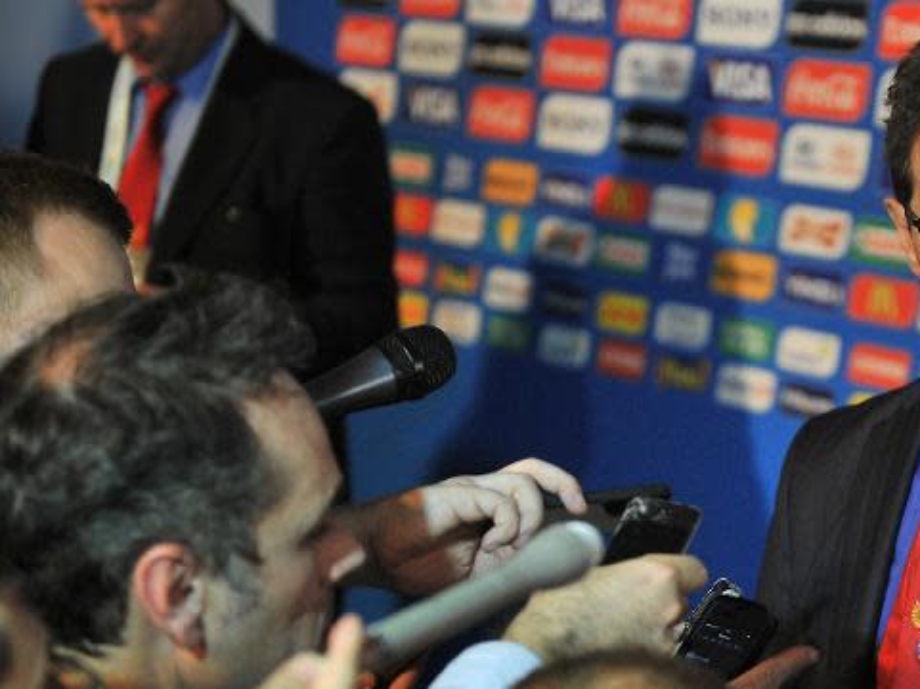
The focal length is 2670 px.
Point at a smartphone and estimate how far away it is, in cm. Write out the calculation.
Location: (605, 504)
Edges: (546, 517), (672, 490)
Span in the image = √((672 - 546)² + (517 - 490)²) = 129 px
Real span ≈ 8.4 cm
Depth = focal length × real span / span in the image = 2670 × 8.4 / 129 = 173.9 cm
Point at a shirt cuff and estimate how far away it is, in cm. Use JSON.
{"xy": [486, 670], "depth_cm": 146.8}
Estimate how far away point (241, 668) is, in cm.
145.4
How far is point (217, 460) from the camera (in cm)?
142.9
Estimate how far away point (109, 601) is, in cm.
142.6
